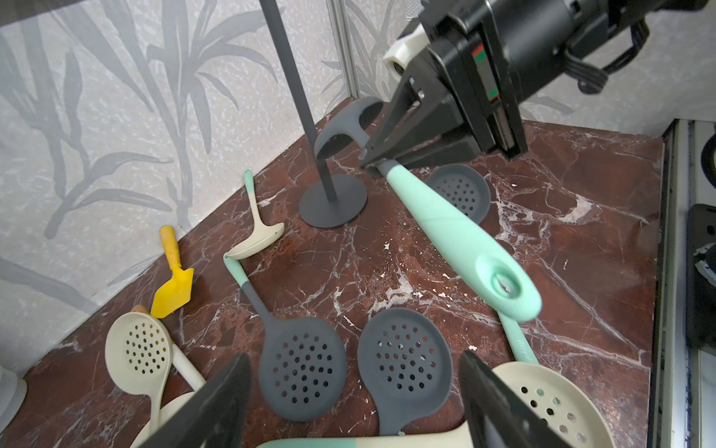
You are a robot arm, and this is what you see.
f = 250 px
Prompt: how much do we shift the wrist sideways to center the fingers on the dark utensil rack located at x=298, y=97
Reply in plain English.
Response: Relative to the jaws, the side-to-side position of the dark utensil rack located at x=298, y=97 is 8.2 centimetres left.

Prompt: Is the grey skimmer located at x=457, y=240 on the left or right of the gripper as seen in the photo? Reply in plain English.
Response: In the photo, the grey skimmer located at x=457, y=240 is found to the right of the gripper.

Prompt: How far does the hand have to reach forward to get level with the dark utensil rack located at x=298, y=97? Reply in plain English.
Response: For the fingertips to be even with the dark utensil rack located at x=298, y=97, the arm must advance 33.5 centimetres.

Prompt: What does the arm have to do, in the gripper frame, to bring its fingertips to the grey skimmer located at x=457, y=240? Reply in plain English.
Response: The TCP reaches the grey skimmer located at x=457, y=240 after a tool-frame translation of 4.5 centimetres right, 3.1 centimetres up and 3.4 centimetres forward.

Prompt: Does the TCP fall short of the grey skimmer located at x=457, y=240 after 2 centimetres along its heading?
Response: Yep

